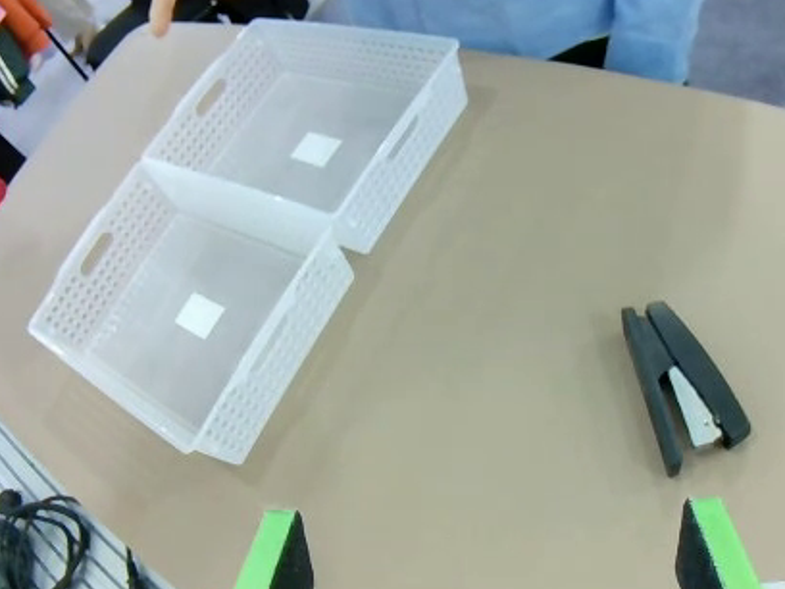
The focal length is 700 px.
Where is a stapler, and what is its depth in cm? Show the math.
Position in the image: (668, 357)
Endpoints: (642, 394), (717, 370)
Apparent span = √((717 − 642)² + (394 − 370)²) = 79 px
Real span ≈ 5.4 cm
Distance from the camera = focal length × real span / apparent span = 700 × 5.4 / 79 = 47.8 cm
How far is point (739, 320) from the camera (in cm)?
49.2
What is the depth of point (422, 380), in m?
0.542
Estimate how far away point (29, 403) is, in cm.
65.9
